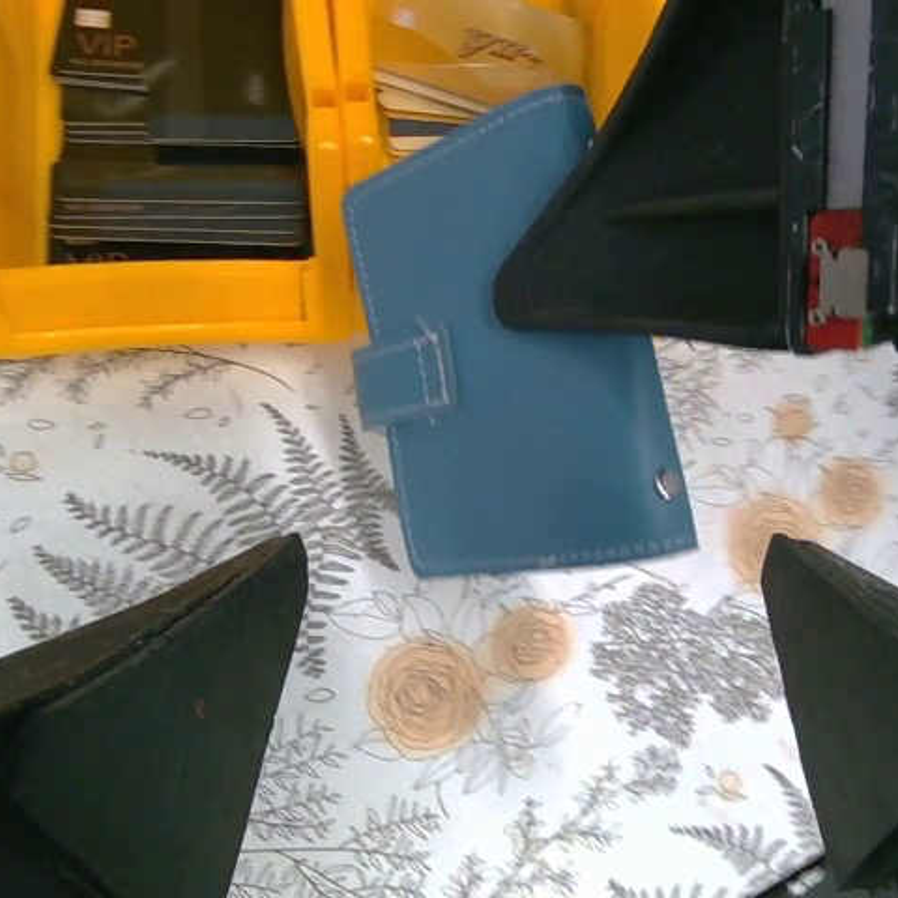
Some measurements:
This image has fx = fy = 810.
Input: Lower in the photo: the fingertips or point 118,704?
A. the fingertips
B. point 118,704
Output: B. point 118,704
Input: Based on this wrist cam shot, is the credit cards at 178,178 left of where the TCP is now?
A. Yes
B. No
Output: A. Yes
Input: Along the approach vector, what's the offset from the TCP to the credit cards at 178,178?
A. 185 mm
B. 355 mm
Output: A. 185 mm
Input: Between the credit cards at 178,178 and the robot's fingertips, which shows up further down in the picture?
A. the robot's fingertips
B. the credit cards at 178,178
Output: A. the robot's fingertips
